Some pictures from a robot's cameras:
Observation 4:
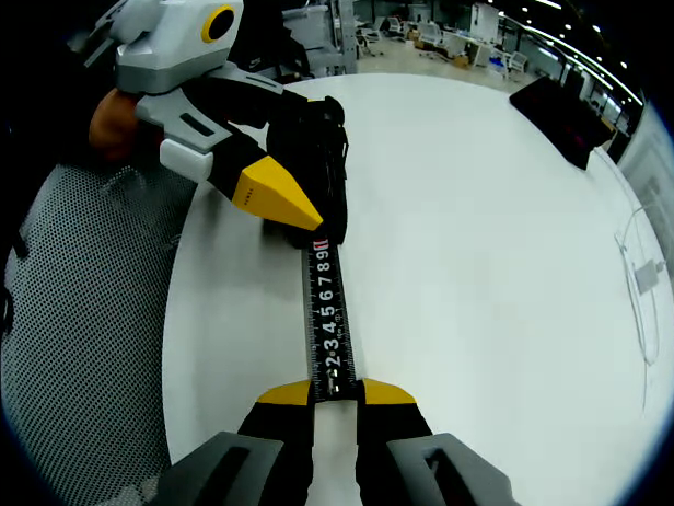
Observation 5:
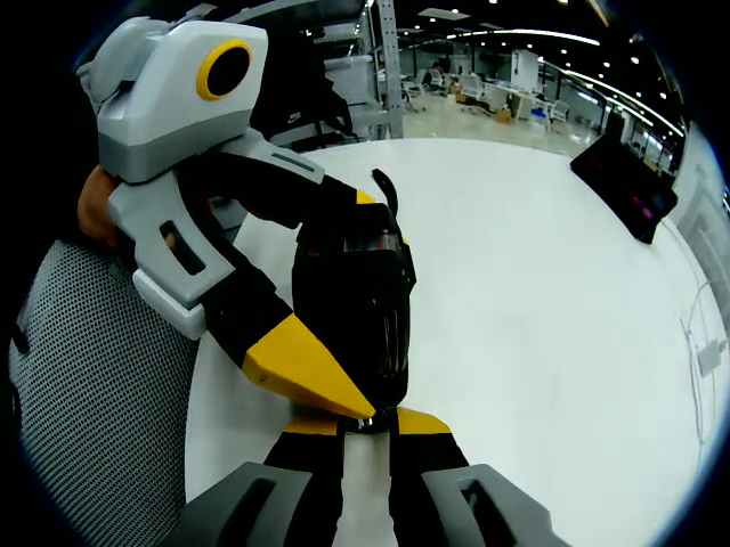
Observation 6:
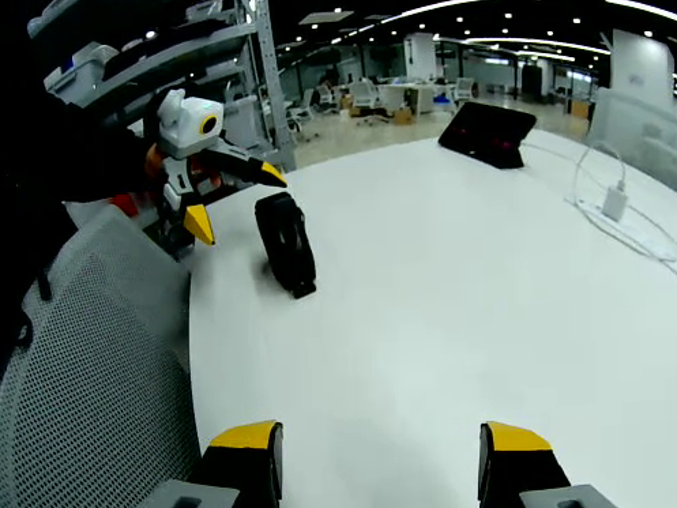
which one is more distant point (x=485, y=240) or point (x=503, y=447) point (x=485, y=240)
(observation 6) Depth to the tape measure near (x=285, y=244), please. 0.282 m
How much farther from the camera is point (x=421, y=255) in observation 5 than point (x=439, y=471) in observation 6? 0.063 m
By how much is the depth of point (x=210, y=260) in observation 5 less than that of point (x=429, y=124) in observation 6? 3.453 m
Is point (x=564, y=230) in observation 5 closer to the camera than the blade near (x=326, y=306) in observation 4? no
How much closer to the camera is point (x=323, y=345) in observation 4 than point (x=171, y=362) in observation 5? 0.040 m
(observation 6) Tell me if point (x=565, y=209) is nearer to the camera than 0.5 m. yes
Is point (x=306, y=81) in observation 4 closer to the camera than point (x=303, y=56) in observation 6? yes
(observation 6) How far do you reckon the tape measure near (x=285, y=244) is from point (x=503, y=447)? 0.250 m
